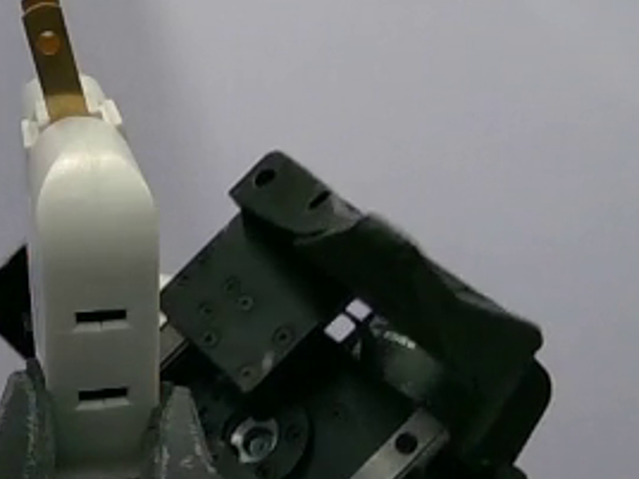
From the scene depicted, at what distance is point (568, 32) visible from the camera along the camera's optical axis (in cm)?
81.3

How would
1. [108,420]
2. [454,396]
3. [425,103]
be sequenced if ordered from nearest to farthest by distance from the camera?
[108,420] < [454,396] < [425,103]

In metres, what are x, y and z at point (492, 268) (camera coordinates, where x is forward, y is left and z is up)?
(0.781, -0.135, -0.024)

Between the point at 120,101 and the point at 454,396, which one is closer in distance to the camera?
the point at 454,396

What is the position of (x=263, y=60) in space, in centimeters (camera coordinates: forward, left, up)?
(82.2, 5.1, 15.4)

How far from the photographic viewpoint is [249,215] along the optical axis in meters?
0.283

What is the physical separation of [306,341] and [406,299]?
2.65 inches

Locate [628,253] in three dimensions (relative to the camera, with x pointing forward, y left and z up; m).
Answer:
(0.778, -0.236, -0.012)

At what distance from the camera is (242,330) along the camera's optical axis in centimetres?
27.2

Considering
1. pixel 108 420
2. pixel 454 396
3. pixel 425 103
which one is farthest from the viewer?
pixel 425 103

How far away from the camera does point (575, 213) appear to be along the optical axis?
78.4 centimetres

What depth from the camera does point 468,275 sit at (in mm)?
781

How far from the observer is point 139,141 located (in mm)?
814

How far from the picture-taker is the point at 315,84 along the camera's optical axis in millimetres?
815

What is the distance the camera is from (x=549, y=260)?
30.65 inches

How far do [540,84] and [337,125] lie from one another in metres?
0.165

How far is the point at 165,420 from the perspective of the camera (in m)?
0.122

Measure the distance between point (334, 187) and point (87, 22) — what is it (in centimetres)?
27.5

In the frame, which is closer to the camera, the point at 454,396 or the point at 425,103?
the point at 454,396

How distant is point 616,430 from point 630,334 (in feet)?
0.244

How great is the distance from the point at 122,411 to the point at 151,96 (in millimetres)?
722

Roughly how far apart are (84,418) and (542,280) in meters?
0.684

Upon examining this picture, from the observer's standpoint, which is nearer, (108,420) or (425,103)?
(108,420)
